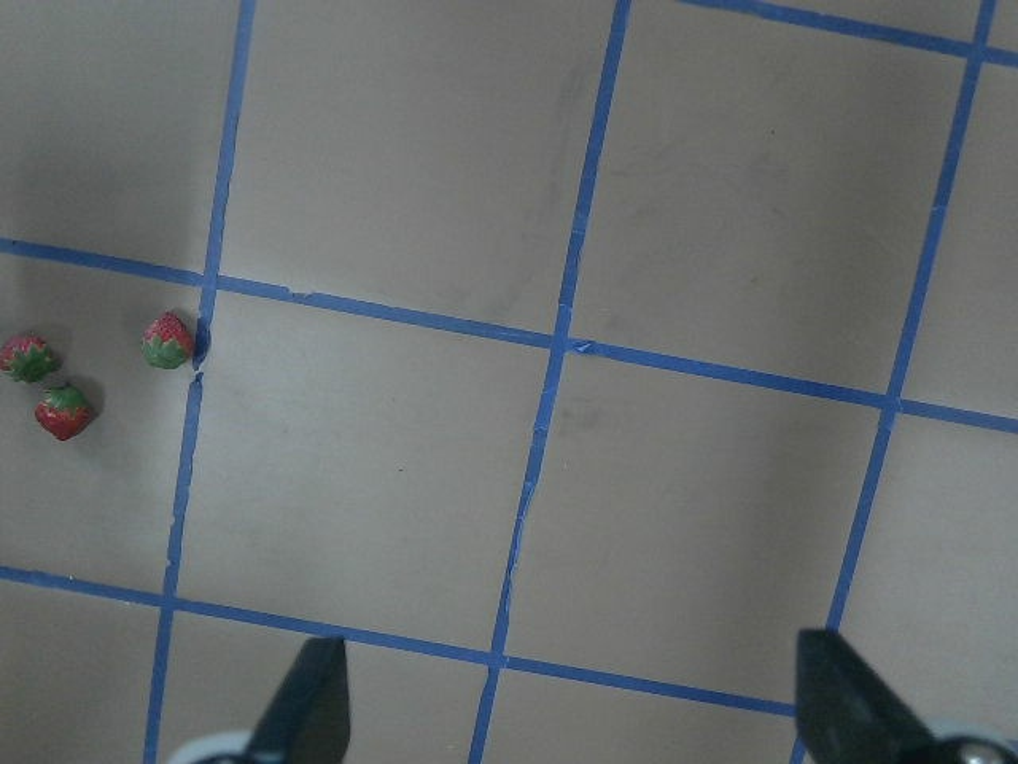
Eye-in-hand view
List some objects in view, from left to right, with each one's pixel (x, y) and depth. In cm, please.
1. red strawberry: [29, 358], 49.1 cm
2. red strawberry: [64, 413], 49.5 cm
3. red strawberry: [166, 344], 48.5 cm

